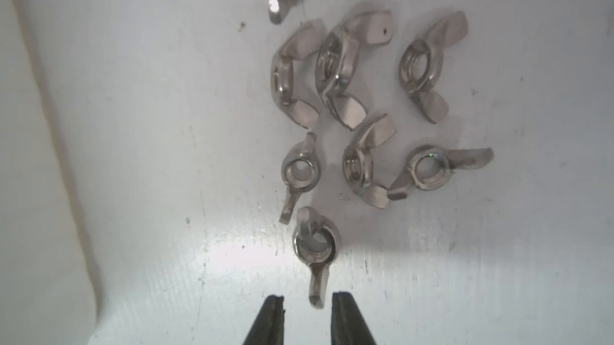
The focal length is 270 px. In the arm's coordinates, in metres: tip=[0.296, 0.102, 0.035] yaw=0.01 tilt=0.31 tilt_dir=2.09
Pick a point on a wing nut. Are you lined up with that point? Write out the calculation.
Wing nut: pixel (315, 247)
Going straight down, the gripper lands at: (298, 263)
Error right in the image ≈ 0.007 m
Error up in the image ≈ 0.009 m
Image right, in the arm's axes = (cos(yaw), sin(yaw)) = (cos(0.01), sin(0.01)) = (1.000, 0.010)
Image up, in the arm's axes = (-sin(yaw), cos(yaw)) = (-0.010, 1.000)
Move = error right × image right + error up × image up = 0.007 × (1.000, 0.010) + 0.009 × (-0.010, 1.000) = (0.007, 0.009) m
New position = tip + move = (0.296, 0.102) + (0.007, 0.009) = (0.303, 0.111) m
Distance to move = √(0.007² + 0.009²) = 0.011 m
Lined up (within 0.02 m)? 0.011 < 0.02, so yes
